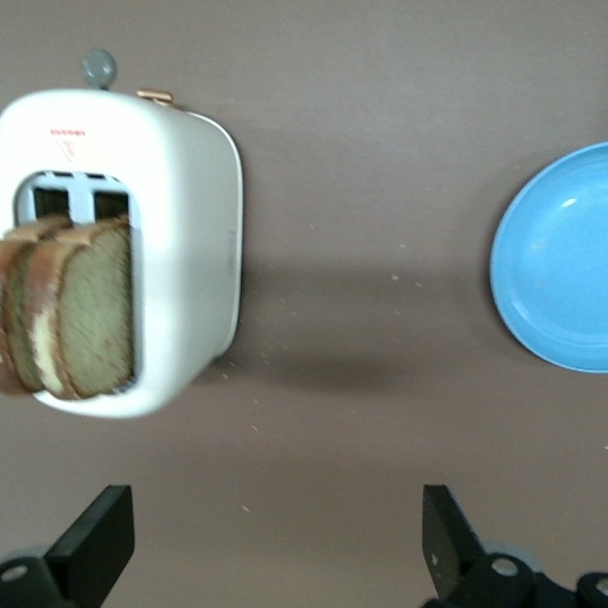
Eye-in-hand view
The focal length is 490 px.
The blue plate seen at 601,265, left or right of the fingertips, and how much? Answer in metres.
0.266 metres right
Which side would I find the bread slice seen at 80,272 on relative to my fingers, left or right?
Left
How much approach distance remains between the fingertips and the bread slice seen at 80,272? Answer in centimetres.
12.0 centimetres
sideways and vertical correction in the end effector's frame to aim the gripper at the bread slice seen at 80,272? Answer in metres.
0.121 metres left, then 0.073 metres up
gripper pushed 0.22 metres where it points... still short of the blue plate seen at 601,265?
Yep
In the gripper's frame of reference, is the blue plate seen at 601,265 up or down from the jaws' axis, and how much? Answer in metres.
0.077 metres up
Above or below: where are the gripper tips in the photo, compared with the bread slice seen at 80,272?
Below
